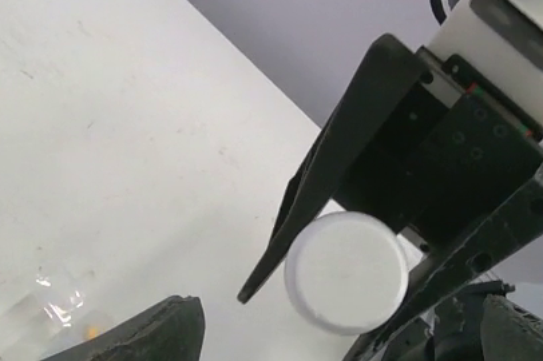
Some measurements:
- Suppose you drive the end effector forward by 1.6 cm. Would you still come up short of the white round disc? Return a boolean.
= True
